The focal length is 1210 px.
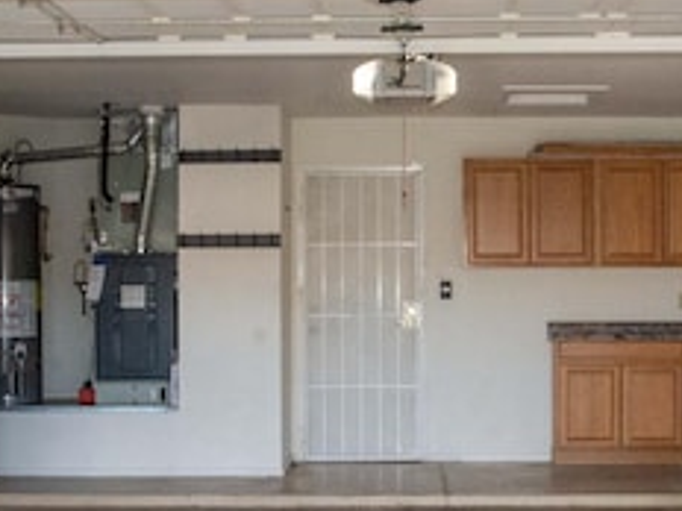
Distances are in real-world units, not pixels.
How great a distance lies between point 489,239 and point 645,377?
1.55 meters

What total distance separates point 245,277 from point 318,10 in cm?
414

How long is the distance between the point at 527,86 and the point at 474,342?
237cm

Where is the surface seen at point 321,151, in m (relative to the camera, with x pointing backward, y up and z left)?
(-9.43, 0.80, 0.14)

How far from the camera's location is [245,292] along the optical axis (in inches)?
337

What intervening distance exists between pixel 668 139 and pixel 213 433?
412 centimetres

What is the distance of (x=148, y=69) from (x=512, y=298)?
11.8 feet

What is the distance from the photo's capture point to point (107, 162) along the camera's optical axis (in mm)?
9158

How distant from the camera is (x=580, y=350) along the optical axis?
8.91 meters

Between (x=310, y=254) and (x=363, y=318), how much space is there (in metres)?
0.65

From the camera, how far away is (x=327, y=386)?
9374mm

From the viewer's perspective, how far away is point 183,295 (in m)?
8.59

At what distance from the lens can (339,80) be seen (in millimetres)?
7578

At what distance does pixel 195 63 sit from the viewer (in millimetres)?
6955

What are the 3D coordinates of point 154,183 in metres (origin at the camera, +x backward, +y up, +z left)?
(-8.95, 0.52, 1.36)

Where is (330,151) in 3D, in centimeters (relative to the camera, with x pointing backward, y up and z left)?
(-944, 80, 7)

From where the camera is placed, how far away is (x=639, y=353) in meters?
8.89

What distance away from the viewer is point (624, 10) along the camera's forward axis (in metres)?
4.56
